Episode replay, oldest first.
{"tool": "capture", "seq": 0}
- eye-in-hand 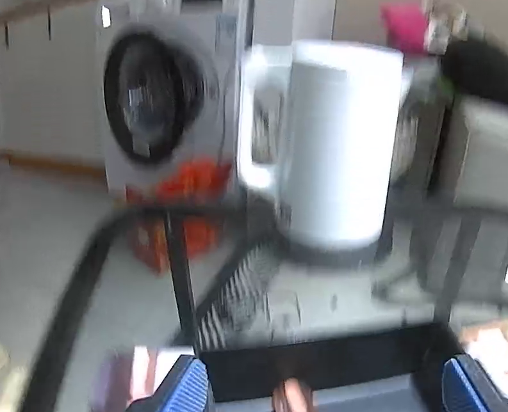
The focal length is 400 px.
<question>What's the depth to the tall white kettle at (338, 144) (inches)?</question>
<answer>~16.8 inches</answer>
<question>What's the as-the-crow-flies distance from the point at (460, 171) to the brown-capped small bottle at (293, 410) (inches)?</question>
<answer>~31.3 inches</answer>
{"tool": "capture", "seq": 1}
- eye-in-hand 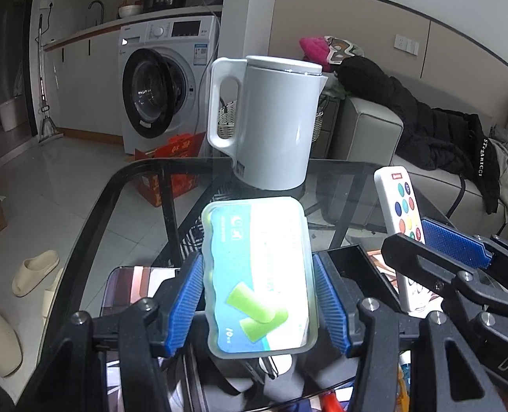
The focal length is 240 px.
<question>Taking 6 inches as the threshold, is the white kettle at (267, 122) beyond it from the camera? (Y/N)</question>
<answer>Y</answer>
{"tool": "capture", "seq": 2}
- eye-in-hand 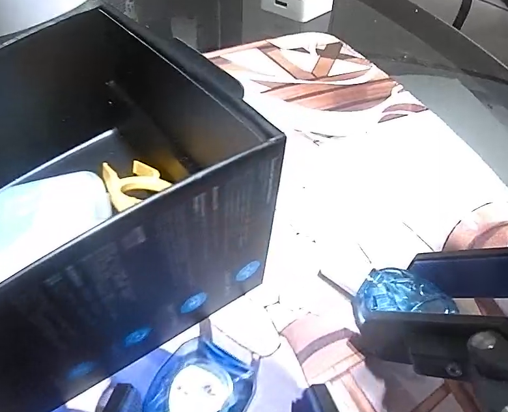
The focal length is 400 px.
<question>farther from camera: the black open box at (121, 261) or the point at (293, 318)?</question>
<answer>The point at (293, 318)</answer>
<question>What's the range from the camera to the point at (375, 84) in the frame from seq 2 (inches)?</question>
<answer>~9.9 inches</answer>
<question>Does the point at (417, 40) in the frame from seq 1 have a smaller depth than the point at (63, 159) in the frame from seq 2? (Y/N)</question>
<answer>N</answer>
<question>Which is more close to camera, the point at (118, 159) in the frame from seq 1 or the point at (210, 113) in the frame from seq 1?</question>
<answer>The point at (210, 113) in the frame from seq 1</answer>
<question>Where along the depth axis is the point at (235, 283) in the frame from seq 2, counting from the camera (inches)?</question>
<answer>~5.4 inches</answer>
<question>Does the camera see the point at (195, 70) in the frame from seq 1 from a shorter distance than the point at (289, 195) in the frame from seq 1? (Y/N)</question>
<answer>N</answer>
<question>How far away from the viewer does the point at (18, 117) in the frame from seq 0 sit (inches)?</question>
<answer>~72.5 inches</answer>
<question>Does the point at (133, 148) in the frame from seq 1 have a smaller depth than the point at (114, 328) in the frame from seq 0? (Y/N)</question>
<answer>N</answer>
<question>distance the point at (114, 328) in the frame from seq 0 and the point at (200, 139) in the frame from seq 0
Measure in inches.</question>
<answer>~40.2 inches</answer>
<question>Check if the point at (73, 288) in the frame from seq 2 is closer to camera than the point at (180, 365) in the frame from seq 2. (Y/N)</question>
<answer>Y</answer>
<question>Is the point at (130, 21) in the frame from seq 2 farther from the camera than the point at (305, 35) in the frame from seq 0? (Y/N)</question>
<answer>N</answer>
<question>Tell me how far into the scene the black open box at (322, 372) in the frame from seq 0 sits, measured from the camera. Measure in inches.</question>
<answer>~10.1 inches</answer>
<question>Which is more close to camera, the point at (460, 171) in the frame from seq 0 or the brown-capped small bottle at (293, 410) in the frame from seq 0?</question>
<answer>The brown-capped small bottle at (293, 410) in the frame from seq 0</answer>
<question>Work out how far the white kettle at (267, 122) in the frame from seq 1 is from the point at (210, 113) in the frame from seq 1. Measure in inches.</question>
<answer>~3.9 inches</answer>
